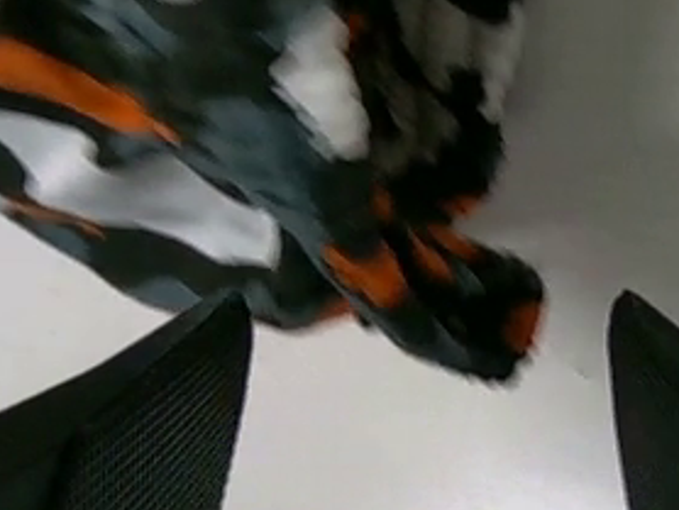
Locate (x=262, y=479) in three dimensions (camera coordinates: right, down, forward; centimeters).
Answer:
(-2.3, 6.9, 30.3)

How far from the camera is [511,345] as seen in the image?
0.495 ft

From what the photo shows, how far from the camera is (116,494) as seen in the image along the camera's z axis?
97mm

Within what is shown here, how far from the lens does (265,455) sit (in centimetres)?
29.4

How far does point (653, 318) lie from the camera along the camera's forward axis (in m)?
0.126

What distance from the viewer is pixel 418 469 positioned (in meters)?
0.250

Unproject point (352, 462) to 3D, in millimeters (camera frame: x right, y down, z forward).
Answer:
(4, 57, 267)

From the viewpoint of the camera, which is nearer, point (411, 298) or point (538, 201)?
point (411, 298)

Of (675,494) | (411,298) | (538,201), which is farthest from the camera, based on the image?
(538,201)

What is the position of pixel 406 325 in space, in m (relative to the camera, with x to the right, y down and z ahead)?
(0.010, 0.010, 0.140)

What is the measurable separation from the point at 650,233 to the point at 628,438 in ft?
0.174

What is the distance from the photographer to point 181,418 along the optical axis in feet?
0.384

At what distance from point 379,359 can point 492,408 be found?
31 mm

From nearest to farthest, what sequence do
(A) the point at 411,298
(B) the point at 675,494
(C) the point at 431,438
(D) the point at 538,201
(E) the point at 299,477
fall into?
(B) the point at 675,494, (A) the point at 411,298, (D) the point at 538,201, (C) the point at 431,438, (E) the point at 299,477

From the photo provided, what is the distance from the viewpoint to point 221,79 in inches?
4.20

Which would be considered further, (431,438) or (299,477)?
(299,477)

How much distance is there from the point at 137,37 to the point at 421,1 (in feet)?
0.161

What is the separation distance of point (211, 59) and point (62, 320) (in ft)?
0.802

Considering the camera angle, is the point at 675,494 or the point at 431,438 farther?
the point at 431,438

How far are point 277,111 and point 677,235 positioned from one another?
88mm

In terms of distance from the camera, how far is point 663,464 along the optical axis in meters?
0.105

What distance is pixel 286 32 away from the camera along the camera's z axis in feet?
0.331
